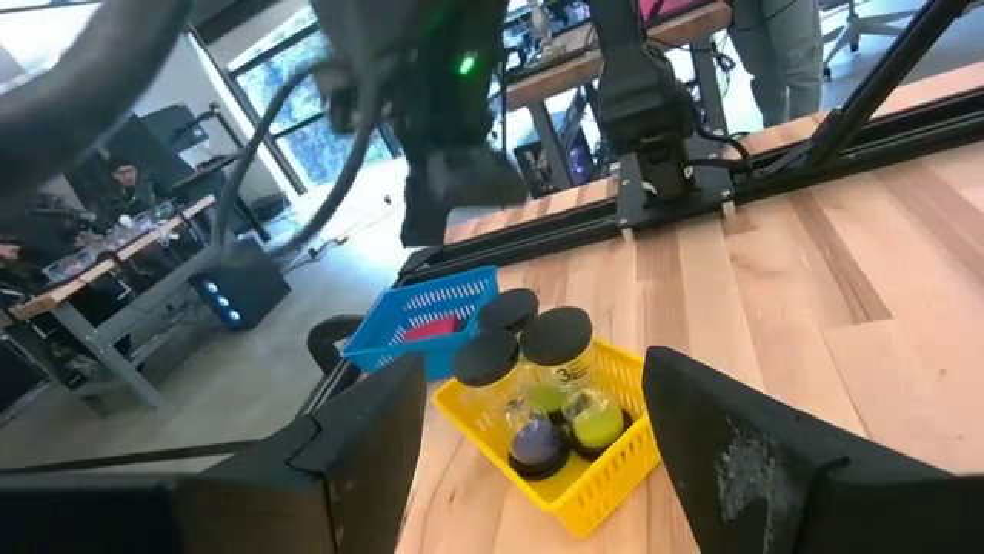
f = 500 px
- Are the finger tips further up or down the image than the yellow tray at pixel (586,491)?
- up
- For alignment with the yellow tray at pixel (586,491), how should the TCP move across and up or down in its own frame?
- right by 3.9cm and down by 14.6cm
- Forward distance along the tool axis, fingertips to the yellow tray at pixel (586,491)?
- ~12.0cm
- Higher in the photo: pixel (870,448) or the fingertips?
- the fingertips
